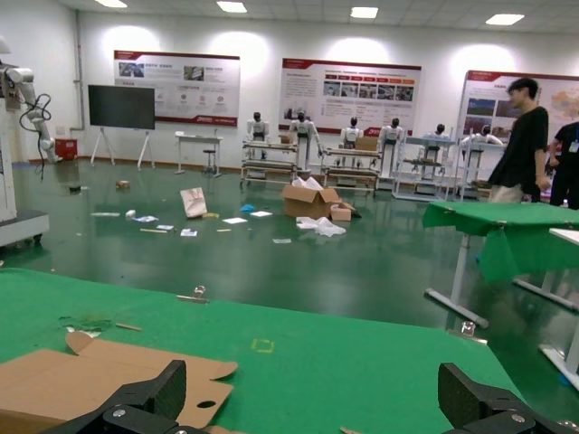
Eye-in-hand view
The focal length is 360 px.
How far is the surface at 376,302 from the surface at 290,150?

Approximately 4.4m

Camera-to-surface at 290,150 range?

Approximately 6.5m

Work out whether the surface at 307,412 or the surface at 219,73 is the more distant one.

The surface at 219,73

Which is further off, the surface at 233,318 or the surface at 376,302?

The surface at 376,302

